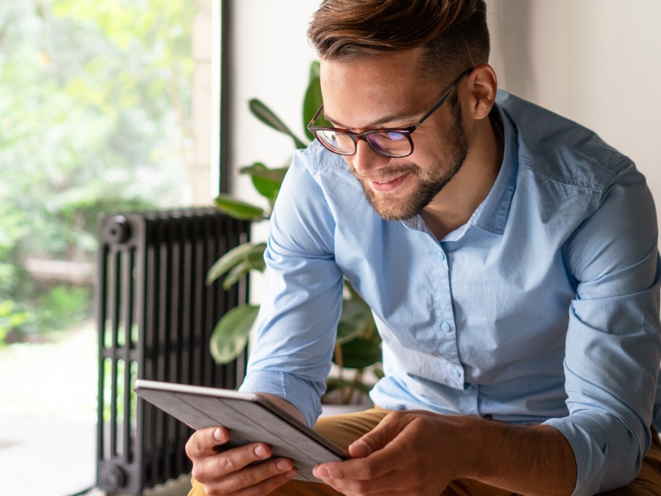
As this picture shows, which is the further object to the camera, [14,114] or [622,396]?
[14,114]

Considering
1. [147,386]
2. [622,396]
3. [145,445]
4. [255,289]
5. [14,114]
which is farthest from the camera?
[14,114]

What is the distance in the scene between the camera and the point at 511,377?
1448 millimetres

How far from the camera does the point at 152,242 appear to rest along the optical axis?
2448 mm

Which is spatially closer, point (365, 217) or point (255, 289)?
point (365, 217)

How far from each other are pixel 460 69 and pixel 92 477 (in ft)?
6.59

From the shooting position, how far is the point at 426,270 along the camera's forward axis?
4.67 feet

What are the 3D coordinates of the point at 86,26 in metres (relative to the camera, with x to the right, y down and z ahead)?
(-1.19, -1.08, 4.16)

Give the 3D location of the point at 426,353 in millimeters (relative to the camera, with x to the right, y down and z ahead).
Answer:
(161, 178, 1475)

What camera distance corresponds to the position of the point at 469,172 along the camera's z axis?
1.39 m

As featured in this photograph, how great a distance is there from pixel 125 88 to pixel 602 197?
3.38 meters

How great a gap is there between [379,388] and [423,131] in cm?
55

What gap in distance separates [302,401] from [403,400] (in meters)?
0.25

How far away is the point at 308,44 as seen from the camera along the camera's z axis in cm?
289

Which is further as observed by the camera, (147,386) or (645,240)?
(645,240)

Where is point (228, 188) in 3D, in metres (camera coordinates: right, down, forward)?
(-0.38, -0.22, 3.23)

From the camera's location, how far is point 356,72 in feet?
4.04

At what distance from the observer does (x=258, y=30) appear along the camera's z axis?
3.06 m

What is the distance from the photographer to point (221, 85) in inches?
123

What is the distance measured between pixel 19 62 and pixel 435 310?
3335mm

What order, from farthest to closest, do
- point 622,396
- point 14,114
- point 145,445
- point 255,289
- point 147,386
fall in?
point 14,114
point 255,289
point 145,445
point 622,396
point 147,386

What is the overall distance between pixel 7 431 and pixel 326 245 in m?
2.46

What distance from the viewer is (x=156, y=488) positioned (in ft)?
8.81
